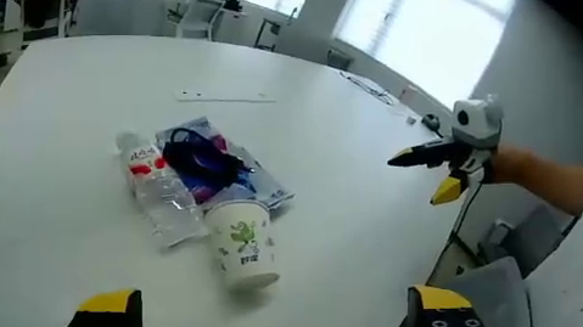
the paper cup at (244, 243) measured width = 5.8 cm
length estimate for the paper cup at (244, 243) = 9.1 cm
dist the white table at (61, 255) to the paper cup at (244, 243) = 19.9 cm
